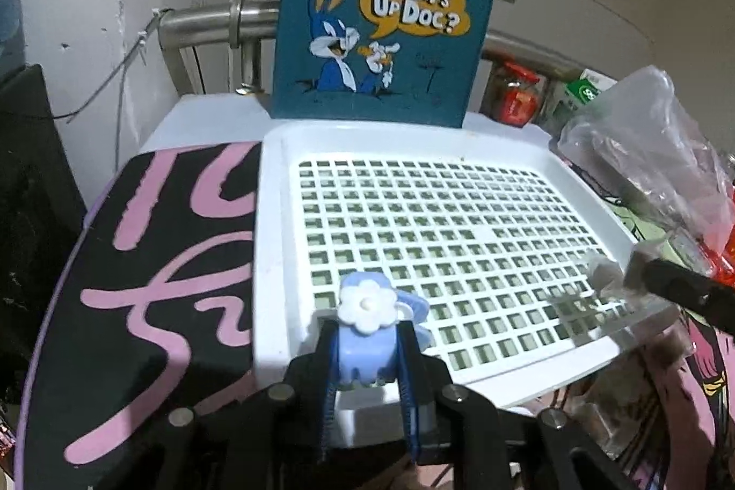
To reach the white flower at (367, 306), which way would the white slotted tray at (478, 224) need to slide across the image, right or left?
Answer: left
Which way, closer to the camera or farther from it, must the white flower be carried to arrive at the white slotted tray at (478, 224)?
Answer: farther
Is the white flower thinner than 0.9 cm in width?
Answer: no
